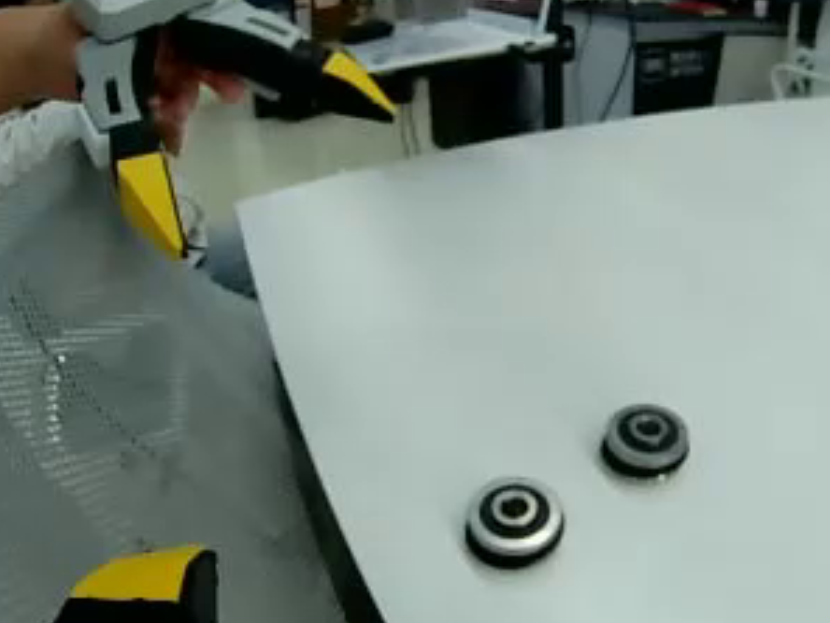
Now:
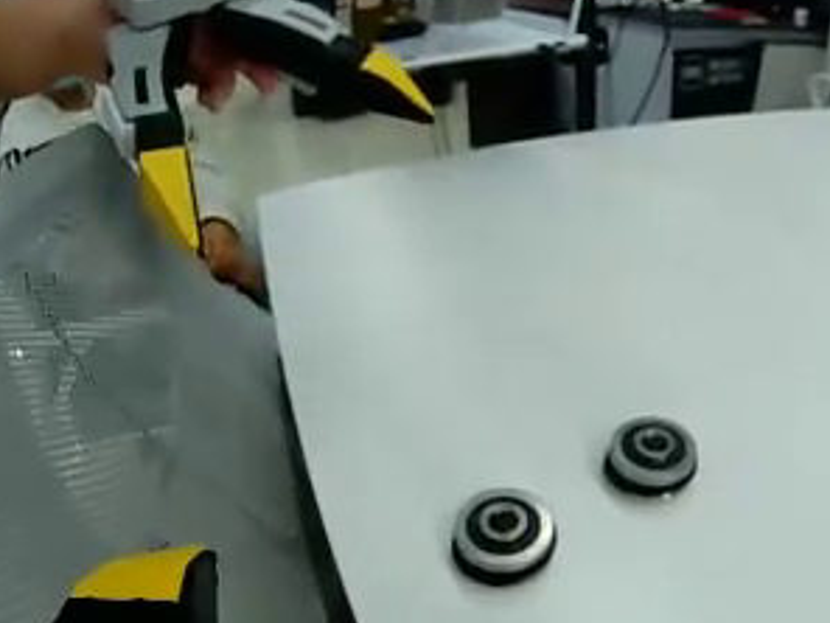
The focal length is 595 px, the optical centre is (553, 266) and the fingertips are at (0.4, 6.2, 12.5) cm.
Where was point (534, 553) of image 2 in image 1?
[544, 537]
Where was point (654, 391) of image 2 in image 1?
[642, 379]
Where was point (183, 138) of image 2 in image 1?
[159, 147]
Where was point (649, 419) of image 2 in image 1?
[642, 406]
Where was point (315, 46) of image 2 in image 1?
[278, 52]
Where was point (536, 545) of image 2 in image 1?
[546, 530]
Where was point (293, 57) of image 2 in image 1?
[256, 64]
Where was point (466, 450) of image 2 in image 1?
[465, 441]
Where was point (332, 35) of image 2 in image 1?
[294, 40]
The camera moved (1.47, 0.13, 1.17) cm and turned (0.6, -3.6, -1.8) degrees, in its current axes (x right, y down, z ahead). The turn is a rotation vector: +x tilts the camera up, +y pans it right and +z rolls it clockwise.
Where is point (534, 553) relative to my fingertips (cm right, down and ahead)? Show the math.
Match in image 1: (544, 537)
Lens distortion: noticeable, but triangulation still works here
With the camera's turn undone = (544, 537) rotated by (-0.6, 3.6, 1.8) degrees = (573, 545)
Shift in x = 573 − 534 = 39 px
Pixels from centre = 573 − 553 = 20 px
Depth = (focal length × move right − pixels from centre × move ahead) / shift = (595 × 1.47 − 20 × 1.17) / 39 = (874.65 − 23.4) / 39 = 851.25 / 39 = 21.8 cm
Right of the camera ≈ -0.8 cm
Down from the camera ≈ 11.5 cm
From the fingertips = (right, down, depth) − fingertips = (-0.8, 11.5, 21.8) − (0.4, 6.2, 12.5) = (-1.2, 5.3, 9.3) cm
Between the fingers? no
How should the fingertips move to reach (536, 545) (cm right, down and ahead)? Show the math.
Match in image 1: (546, 530)
Lens distortion: noticeable, but triangulation still works here
With the camera's turn undone = (546, 530) rotated by (-0.6, 3.6, 1.8) degrees = (575, 538)
Shift in x = 575 − 536 = 39 px
Pixels from centre = 575 − 553 = 22 px
Depth = (focal length × move right − pixels from centre × move ahead) / shift = (595 × 1.47 − 22 × 1.17) / 39 = (874.65 − 25.74) / 39 = 848.91 / 39 = 21.8 cm
Right of the camera ≈ -0.7 cm
Down from the camera ≈ 11.1 cm
From the fingertips = (right, down, depth) − fingertips = (-0.7, 11.1, 21.8) − (0.4, 6.2, 12.5) = (-1.1, 4.9, 9.3) cm
Between the fingers? no
